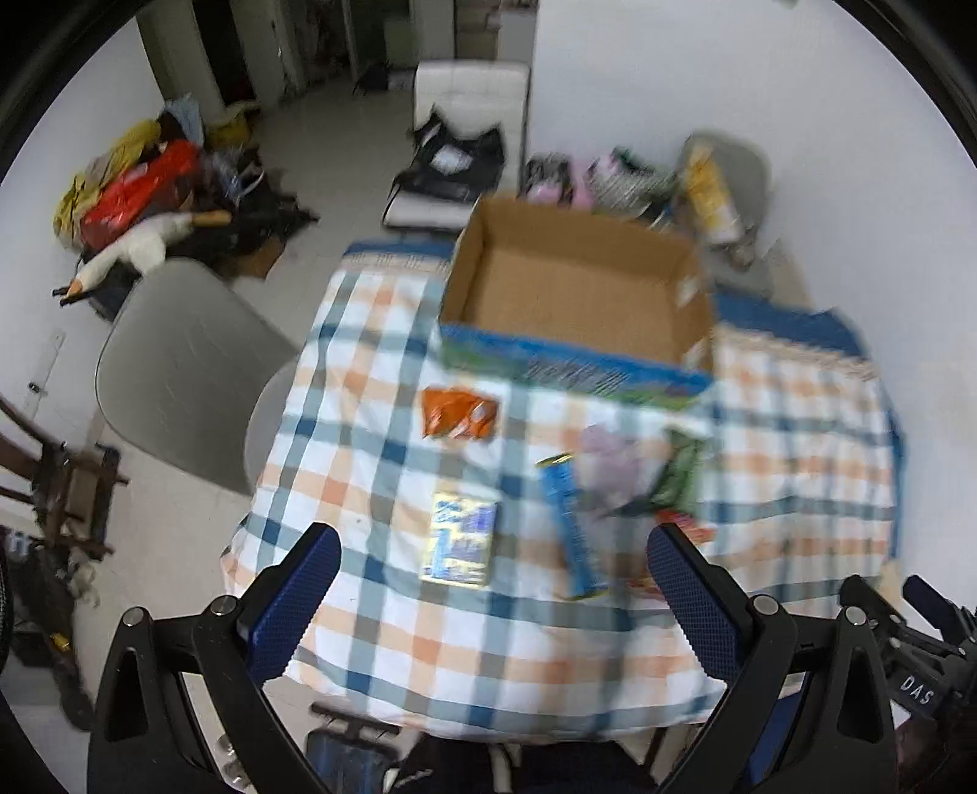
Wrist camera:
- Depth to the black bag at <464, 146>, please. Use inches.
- It's about 40.3 in away.
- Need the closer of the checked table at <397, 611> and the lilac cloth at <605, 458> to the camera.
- The checked table sits closer.
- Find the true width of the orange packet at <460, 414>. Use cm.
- Approximately 5.9 cm.
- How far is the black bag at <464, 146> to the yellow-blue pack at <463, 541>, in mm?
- Around 1226 mm, point to point.
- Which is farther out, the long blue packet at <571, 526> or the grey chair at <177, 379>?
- the grey chair
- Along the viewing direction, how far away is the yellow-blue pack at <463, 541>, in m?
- Its depth is about 0.346 m.
